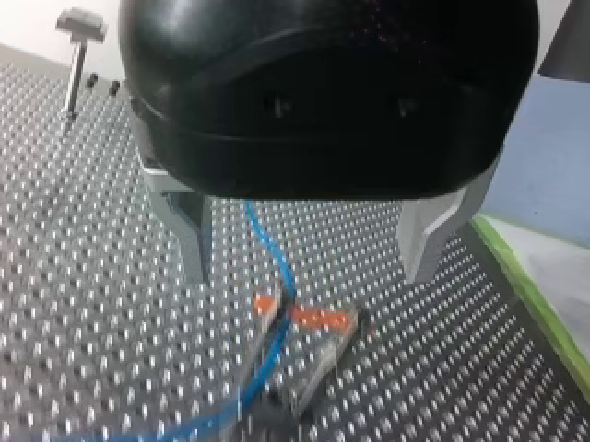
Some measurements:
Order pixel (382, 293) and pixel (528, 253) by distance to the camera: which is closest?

pixel (382, 293)

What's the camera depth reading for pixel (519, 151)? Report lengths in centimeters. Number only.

123.5

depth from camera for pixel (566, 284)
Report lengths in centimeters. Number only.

76.8

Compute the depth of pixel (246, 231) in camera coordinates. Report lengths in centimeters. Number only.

55.5

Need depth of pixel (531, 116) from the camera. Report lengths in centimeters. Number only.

123.6

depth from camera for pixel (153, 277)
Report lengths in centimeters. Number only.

43.9

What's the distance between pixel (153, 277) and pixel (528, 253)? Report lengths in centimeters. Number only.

58.0

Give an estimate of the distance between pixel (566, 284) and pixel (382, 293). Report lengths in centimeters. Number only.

35.0

